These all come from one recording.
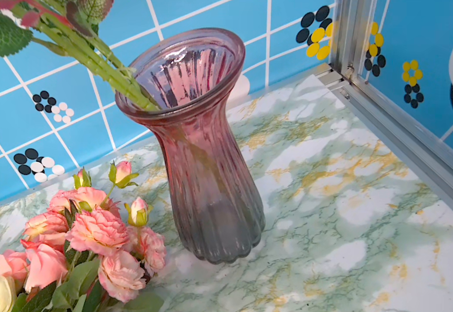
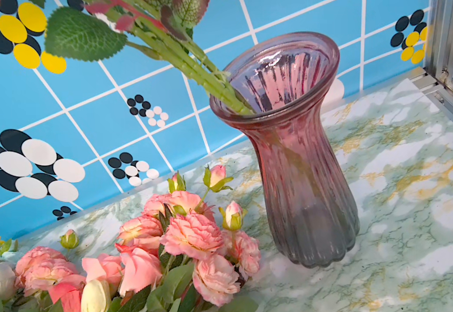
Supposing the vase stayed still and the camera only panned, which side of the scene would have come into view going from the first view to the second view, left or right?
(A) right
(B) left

B

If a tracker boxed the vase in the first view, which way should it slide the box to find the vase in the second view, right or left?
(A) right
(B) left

A

